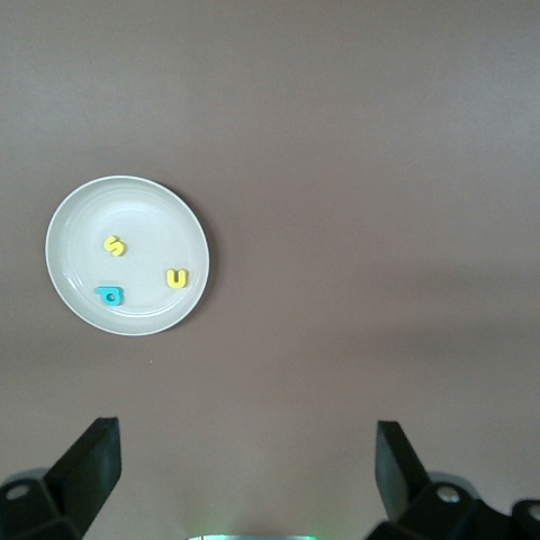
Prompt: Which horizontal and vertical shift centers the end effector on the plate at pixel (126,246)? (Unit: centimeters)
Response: 17.8 cm to the left / 4.6 cm up.

